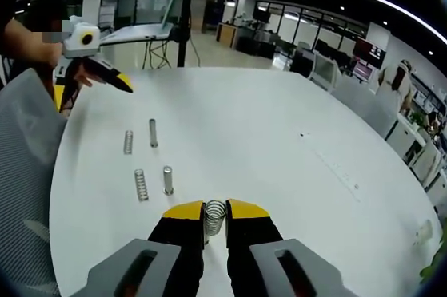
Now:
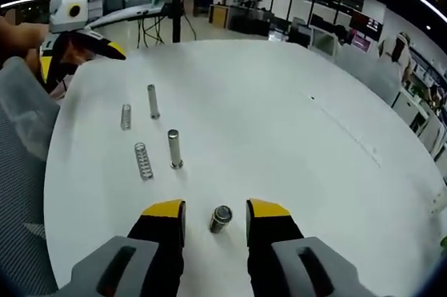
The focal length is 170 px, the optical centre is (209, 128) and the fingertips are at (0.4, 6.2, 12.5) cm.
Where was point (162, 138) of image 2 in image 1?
[159, 166]
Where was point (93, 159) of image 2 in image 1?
[97, 178]
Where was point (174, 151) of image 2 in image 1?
[167, 182]
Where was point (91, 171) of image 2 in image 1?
[95, 188]
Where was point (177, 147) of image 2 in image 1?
[169, 179]
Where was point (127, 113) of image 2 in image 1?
[129, 139]
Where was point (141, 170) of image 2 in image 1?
[139, 192]
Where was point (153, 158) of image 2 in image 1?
[149, 184]
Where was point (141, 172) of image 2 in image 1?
[139, 194]
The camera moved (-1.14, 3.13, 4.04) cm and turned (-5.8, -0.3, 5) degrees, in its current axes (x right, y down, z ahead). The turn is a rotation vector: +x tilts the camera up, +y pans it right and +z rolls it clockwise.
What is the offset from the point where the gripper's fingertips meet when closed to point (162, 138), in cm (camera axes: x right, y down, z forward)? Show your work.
Same point in image 1: (159, 166)
Lens distortion: too large to triangulate
Estimated depth ≈ 24.7 cm
Right of the camera ≈ -7.0 cm
Down from the camera ≈ 1.6 cm
From the fingertips = (right, down, depth) - fingertips = (-7.0, 1.6, 24.7) - (0.4, 6.2, 12.5) = (-7.4, -4.6, 12.2) cm
Would the fingertips close on that exact spot? no
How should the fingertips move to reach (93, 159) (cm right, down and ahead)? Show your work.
Same point in image 1: (97, 178)
Lens distortion: too large to triangulate
Estimated depth ≈ 20.2 cm
Right of the camera ≈ -16.9 cm
Down from the camera ≈ 4.6 cm
From the fingertips = (right, down, depth) - fingertips = (-16.9, 4.6, 20.2) - (0.4, 6.2, 12.5) = (-17.3, -1.6, 7.7) cm
Would the fingertips close on that exact spot? no
